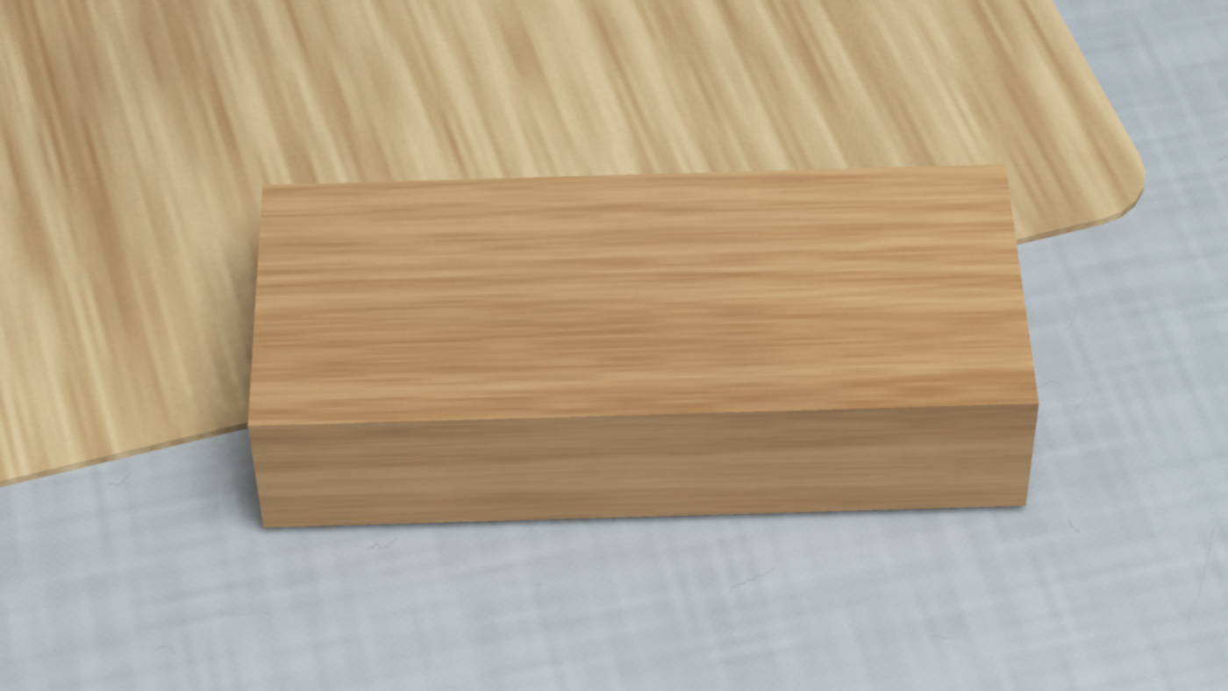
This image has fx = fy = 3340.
From where the picture was taken, the spot at pixel (1203, 173) is about 55.5 centimetres away.
From where the picture was taken, the spot at pixel (710, 257) is about 50.9 centimetres away.
From where the picture was taken, the block @ (640, 346) is about 49.8 centimetres away.
From where the picture was taken, the spot at pixel (673, 625) is about 49.6 centimetres away.
